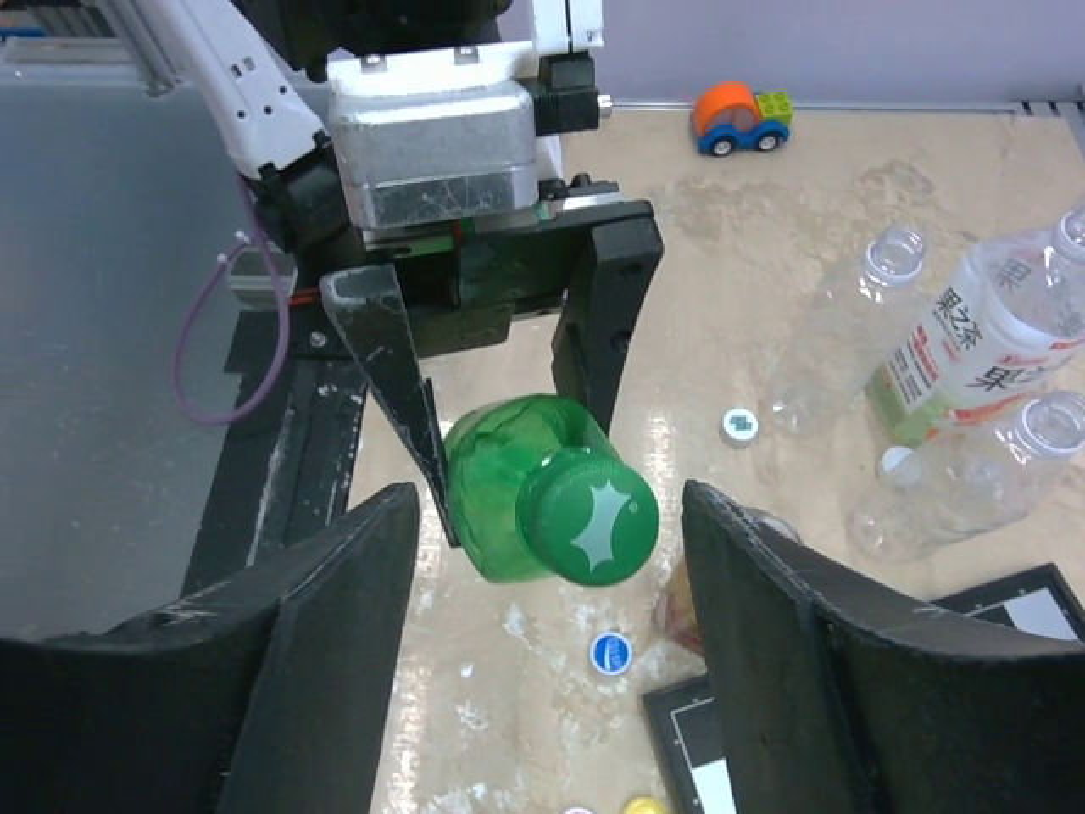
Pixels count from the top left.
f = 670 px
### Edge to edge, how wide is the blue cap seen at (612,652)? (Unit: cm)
2.9 centimetres, roughly.

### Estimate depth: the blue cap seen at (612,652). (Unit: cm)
That's 46.5 centimetres.

